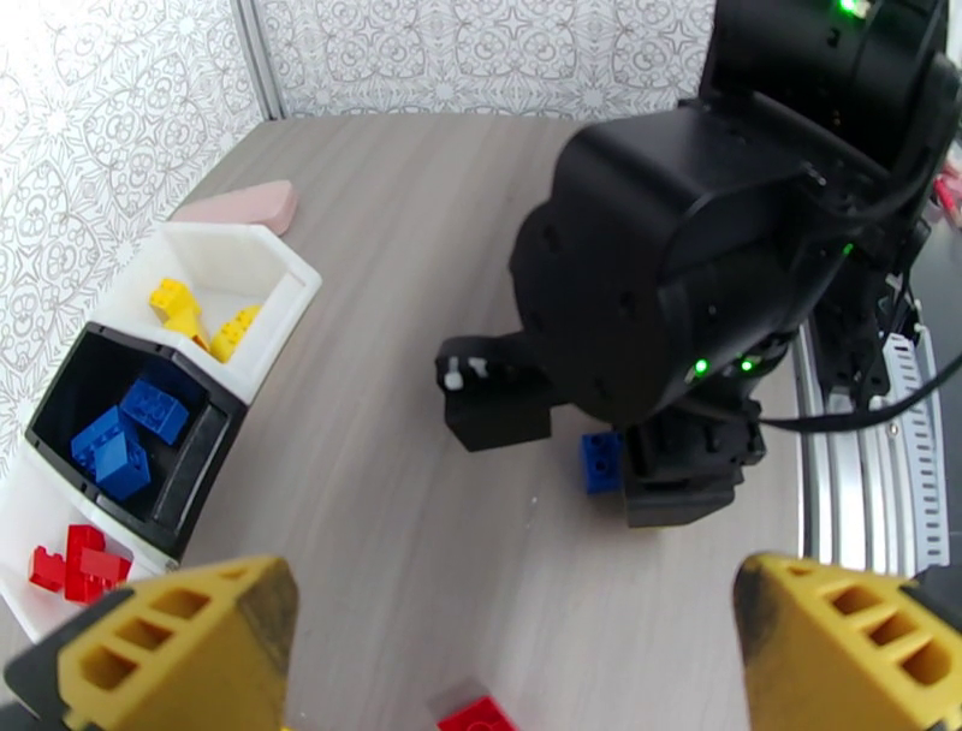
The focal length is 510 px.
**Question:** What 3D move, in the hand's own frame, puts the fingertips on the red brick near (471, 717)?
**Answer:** left by 1.9 cm, down by 16.7 cm, forward by 3.2 cm

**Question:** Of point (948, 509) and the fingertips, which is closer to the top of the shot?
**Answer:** point (948, 509)

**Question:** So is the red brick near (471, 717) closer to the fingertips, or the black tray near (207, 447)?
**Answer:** red brick

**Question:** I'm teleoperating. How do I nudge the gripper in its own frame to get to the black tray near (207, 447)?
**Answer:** left by 19.6 cm, down by 10.0 cm, forward by 16.0 cm

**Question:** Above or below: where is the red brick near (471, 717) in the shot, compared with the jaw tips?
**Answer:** below

